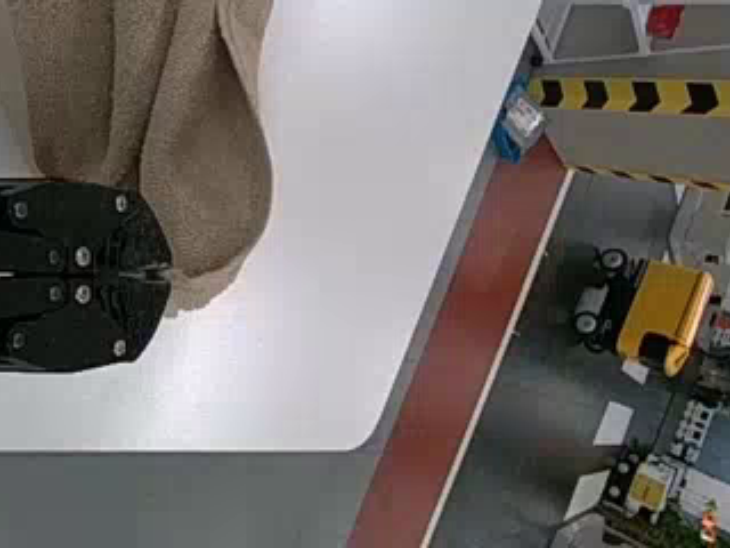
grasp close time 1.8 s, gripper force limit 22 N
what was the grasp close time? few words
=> 1.8 s
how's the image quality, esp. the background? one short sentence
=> The image is a bit soft and low-res, with background details blurry.
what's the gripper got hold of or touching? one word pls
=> cloth
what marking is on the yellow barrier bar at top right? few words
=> black chevron stripes
What is the true 3D distance from the towel at pixel column 197, row 147 to the point at column 306, row 85, in m? Leave out the unit.
=> 0.10
